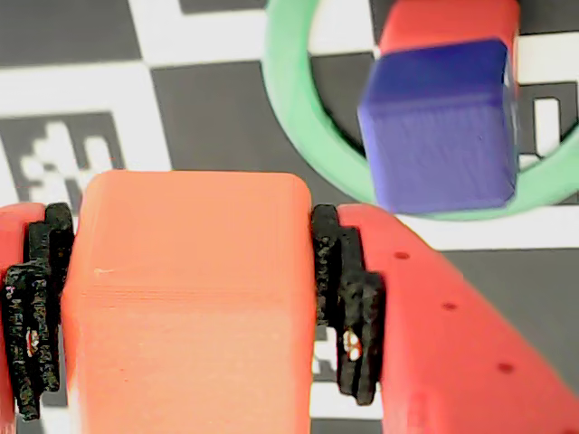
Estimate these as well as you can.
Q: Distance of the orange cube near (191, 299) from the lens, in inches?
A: 4.1in
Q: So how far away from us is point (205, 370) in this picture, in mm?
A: 108mm
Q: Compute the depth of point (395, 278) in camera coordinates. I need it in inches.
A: 4.0in
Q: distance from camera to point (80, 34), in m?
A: 0.262m
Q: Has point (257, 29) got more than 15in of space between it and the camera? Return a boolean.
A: False
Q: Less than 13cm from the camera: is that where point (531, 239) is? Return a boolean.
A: False
